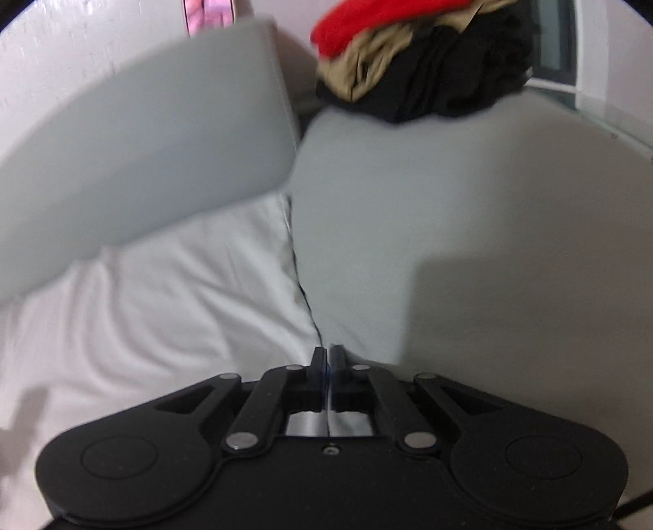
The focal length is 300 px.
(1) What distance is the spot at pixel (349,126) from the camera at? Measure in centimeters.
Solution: 28 centimeters.
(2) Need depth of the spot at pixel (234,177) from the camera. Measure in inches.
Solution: 14 inches.
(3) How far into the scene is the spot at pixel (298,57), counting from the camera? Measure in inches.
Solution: 15 inches.
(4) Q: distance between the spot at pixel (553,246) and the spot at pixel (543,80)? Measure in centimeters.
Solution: 83 centimeters.
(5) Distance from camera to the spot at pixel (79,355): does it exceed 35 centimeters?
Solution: No.
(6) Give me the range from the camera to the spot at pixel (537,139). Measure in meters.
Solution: 0.15 meters.
